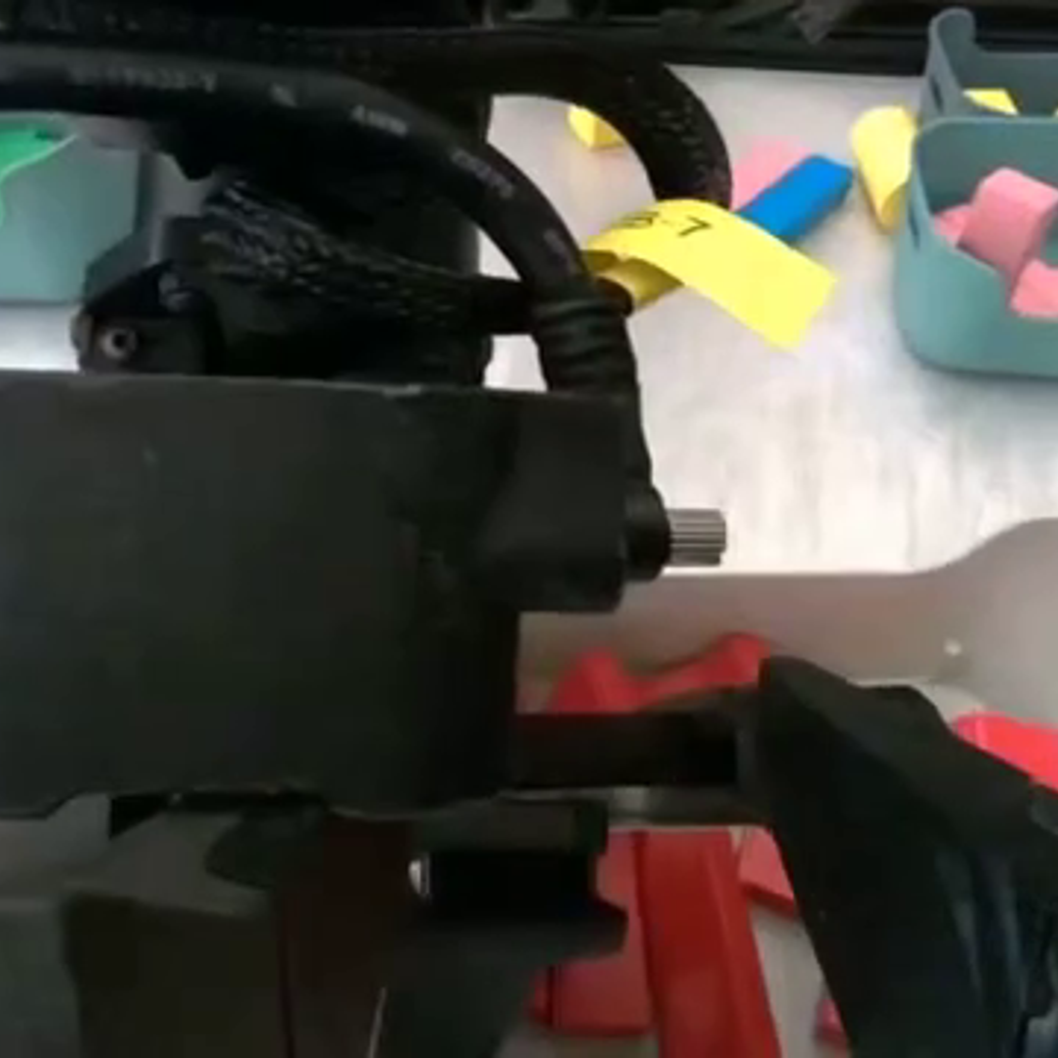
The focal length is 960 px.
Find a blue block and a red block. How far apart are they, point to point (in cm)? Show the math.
Blue block: pixel (794, 204), depth ≈ 45.4 cm
Red block: pixel (703, 944), depth ≈ 24.9 cm
Difference across the image ≈ 28.3 cm
Depth difference = 45.4 − 24.9 = 20.5 cm
Distance = √(difference across the image² + depth difference²) = √(28.3² + 20.5²) = 34.9 cm
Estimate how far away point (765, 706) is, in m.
0.100
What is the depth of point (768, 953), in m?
0.261
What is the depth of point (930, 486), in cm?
37.2
